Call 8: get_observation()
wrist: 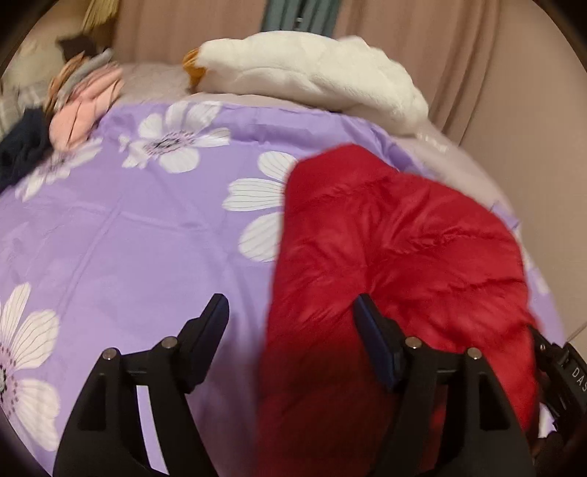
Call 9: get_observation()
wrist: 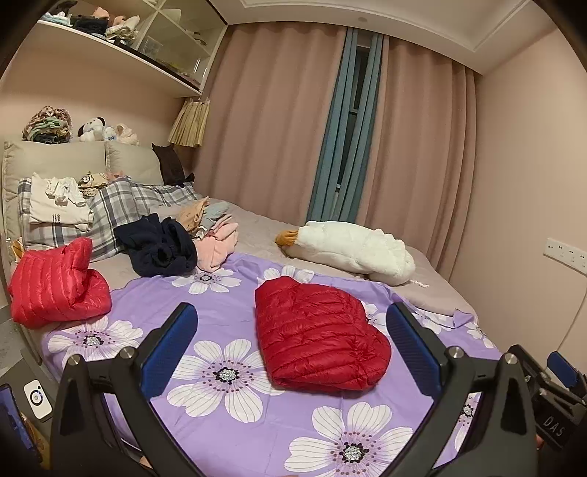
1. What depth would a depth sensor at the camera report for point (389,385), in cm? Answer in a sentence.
It's 41.4 cm away.
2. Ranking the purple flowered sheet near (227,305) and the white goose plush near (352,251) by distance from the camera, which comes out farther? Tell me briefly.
The white goose plush, I'd say.
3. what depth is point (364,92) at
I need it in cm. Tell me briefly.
141.2 cm, roughly.
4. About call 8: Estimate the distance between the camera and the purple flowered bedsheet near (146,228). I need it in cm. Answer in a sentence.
The camera is 19.8 cm from the purple flowered bedsheet near (146,228).
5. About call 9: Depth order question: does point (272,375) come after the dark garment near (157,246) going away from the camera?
nope
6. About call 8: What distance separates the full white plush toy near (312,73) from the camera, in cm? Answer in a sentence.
The depth is 34.2 cm.
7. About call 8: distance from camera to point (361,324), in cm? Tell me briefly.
Roughly 9.8 cm from the viewpoint.
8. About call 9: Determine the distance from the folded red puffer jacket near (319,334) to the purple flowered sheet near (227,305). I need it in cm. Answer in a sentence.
That's roughly 31.7 cm.
